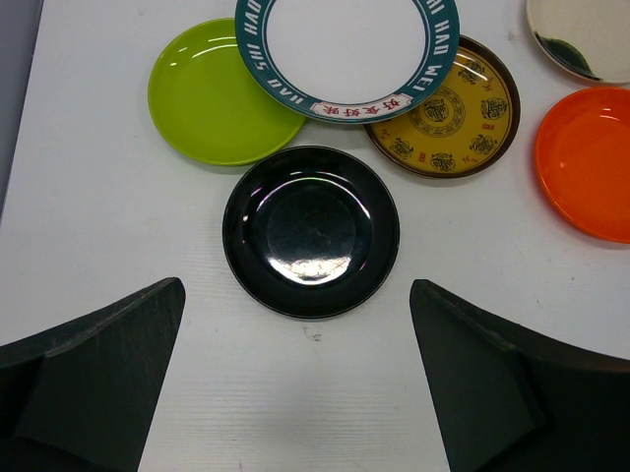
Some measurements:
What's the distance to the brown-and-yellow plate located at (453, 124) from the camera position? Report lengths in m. Roughly 0.360 m.
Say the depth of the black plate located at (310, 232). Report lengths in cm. Roughly 33.6 cm.
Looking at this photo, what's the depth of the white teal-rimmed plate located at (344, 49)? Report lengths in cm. Roughly 35.1 cm.
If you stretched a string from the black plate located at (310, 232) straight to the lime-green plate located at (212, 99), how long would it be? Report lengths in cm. Roughly 15.9 cm.
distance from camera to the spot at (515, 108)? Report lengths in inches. Roughly 13.9 in.
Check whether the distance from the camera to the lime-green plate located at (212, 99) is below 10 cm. No.
